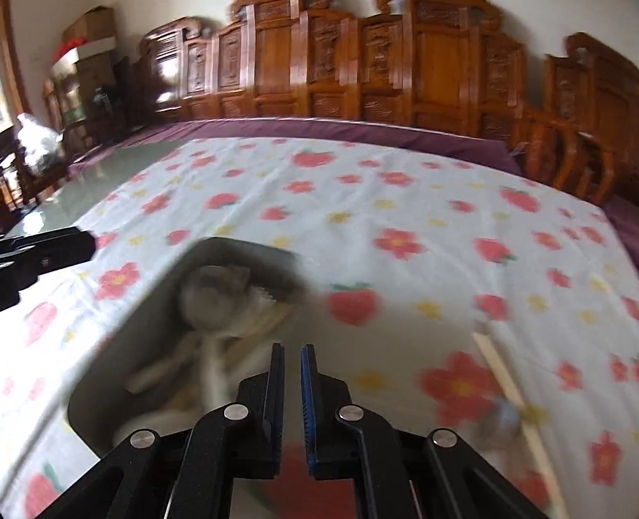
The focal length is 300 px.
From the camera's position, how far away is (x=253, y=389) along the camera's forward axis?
91mm

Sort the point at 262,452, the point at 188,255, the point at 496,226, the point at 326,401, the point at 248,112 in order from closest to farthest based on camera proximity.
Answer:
1. the point at 262,452
2. the point at 326,401
3. the point at 188,255
4. the point at 496,226
5. the point at 248,112

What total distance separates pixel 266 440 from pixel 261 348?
167mm

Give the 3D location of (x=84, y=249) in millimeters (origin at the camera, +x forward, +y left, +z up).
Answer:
(136, 136, 9)

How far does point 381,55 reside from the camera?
0.99 metres

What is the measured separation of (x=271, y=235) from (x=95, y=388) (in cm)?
25.7

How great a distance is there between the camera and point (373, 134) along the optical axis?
98.3cm

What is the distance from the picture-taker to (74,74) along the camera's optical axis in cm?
109.0

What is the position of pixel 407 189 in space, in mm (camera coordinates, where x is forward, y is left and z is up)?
(442, -137, 109)

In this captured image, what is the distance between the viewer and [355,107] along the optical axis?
1.14 meters

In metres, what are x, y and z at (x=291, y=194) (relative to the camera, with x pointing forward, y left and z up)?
(0.437, 0.040, 0.096)

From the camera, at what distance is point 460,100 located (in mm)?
964

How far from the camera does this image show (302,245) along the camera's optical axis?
34.3 centimetres

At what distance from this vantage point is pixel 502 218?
0.38 meters

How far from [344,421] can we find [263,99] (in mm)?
1440

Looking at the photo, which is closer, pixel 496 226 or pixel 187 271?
pixel 187 271

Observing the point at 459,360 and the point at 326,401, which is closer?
the point at 326,401

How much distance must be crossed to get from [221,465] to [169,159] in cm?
71.1

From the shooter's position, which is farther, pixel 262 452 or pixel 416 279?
pixel 416 279

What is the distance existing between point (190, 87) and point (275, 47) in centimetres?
55.1

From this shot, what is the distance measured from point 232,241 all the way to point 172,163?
1.502ft

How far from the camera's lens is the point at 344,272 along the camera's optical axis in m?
0.31

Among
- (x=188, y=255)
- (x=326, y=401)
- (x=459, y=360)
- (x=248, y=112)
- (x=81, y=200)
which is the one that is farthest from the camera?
(x=248, y=112)
